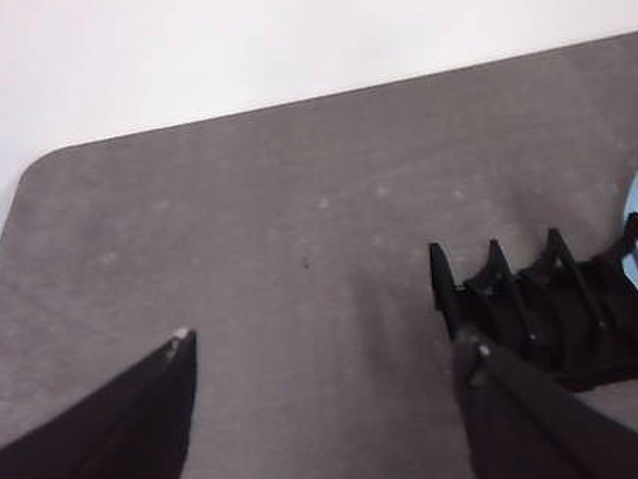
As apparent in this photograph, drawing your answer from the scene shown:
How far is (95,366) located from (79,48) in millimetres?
384

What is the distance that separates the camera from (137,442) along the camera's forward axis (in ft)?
0.330

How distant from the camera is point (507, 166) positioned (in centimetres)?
75.6

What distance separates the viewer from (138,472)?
102mm

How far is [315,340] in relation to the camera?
643 mm

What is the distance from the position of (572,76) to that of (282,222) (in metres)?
0.398

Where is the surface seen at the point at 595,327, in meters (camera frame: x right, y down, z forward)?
(0.215, 0.069, 0.550)

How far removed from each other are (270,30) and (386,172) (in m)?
0.228

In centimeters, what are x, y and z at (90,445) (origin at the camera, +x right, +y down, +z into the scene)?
(-2.8, 2.6, 9.0)

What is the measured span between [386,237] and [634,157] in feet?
0.905

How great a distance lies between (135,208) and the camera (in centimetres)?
80.9

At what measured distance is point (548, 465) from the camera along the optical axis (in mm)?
91

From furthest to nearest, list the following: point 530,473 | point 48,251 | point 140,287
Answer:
point 48,251 → point 140,287 → point 530,473

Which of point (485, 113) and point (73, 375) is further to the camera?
point (485, 113)

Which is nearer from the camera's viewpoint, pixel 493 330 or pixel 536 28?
pixel 493 330

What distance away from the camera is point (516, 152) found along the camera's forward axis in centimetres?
76.9

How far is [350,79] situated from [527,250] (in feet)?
1.143

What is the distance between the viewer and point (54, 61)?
0.830 meters

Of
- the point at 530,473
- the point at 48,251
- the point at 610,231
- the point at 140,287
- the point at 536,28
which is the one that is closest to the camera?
the point at 530,473

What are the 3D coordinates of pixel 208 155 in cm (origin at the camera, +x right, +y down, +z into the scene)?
(-13.5, -10.2, 85.5)

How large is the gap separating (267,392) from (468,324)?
0.596 feet

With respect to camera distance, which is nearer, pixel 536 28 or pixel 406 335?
pixel 406 335

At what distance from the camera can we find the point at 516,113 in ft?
2.666
